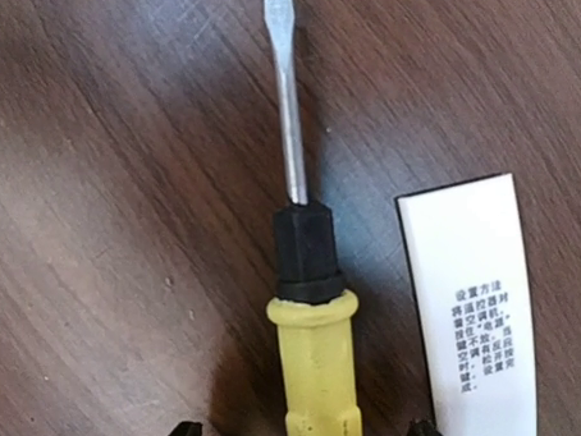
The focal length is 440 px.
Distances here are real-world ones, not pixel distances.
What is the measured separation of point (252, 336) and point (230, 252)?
2.1 cm

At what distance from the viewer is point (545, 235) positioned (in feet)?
0.324

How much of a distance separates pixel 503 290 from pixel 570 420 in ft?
0.177

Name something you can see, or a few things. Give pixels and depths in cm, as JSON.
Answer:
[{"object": "screwdriver", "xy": [303, 255], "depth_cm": 8.4}]

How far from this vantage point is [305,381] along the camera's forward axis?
0.085 m

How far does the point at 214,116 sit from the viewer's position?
99 mm

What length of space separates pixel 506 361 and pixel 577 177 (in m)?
0.052

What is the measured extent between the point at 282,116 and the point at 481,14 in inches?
2.35

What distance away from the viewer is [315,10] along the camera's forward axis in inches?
3.83

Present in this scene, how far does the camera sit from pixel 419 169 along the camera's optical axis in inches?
3.89

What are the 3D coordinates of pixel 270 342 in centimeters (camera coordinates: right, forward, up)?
(-0.5, 10.2, -3.0)

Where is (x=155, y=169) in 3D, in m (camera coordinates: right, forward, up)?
(-0.032, 0.100, 0.012)

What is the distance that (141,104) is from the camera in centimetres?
9.9

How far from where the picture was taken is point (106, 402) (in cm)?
10.3

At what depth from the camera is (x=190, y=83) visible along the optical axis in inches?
3.89
